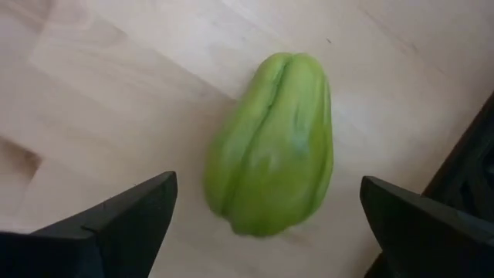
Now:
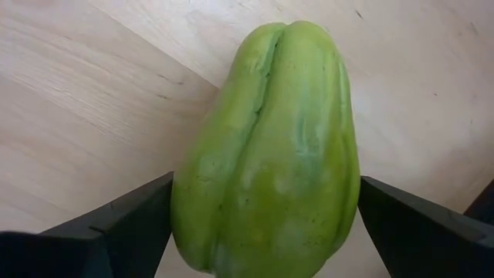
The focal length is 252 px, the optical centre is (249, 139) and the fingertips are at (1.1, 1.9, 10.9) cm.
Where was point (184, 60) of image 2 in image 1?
[204, 78]
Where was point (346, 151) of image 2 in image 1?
[325, 139]
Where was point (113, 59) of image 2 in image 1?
[155, 79]
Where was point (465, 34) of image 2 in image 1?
[407, 50]
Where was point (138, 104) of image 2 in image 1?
[172, 110]
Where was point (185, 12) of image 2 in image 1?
[206, 45]
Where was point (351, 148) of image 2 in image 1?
[328, 137]
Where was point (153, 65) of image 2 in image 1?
[182, 82]
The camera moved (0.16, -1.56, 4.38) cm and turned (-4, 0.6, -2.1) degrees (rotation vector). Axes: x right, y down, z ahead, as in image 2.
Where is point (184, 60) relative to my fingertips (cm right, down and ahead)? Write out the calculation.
Same point in image 1: (204, 78)
Lens distortion: small
With the camera's turn undone = (204, 78) rotated by (4, -0.6, 2.1) degrees = (203, 57)
Shift in x = 203 - 184 = 19 px
Pixels from centre = 203 - 249 = -46 px
Depth = (focal length * move right - pixels from centre * move ahead) / shift = (252 * 0.16 - (-46) * 4.38) / 19 = (40.32 - (-201.48)) / 19 = 241.8 / 19 = 12.7 cm
Right of the camera = (x - centre x) * depth / focal length = (184 - 249) * 12.7 / 252 = -3.3 cm
Down from the camera = (y - centre y) * depth / focal length = (60 - 139) * 12.7 / 252 = -4.0 cm
Offset = (right, down, depth) - fingertips = (-3.3, -4.0, 12.7) - (1.1, 1.9, 10.9) = (-4.4, -5.9, 1.8) cm
Between the fingers? no
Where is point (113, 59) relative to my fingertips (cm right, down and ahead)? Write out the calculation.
Same point in image 1: (155, 79)
Lens distortion: small
With the camera's turn undone = (155, 79) rotated by (4, -0.6, 2.1) degrees = (153, 56)
Shift in x = 153 - 113 = 40 px
Pixels from centre = 153 - 249 = -96 px
Depth = (focal length * move right - pixels from centre * move ahead) / shift = (252 * 0.16 - (-96) * 4.38) / 40 = (40.32 - (-420.48)) / 40 = 460.8 / 40 = 11.5 cm
Right of the camera = (x - centre x) * depth / focal length = (113 - 249) * 11.5 / 252 = -6.2 cm
Down from the camera = (y - centre y) * depth / focal length = (59 - 139) * 11.5 / 252 = -3.7 cm
Offset = (right, down, depth) - fingertips = (-6.2, -3.7, 11.5) - (1.1, 1.9, 10.9) = (-7.3, -5.6, 0.6) cm
Between the fingers? no
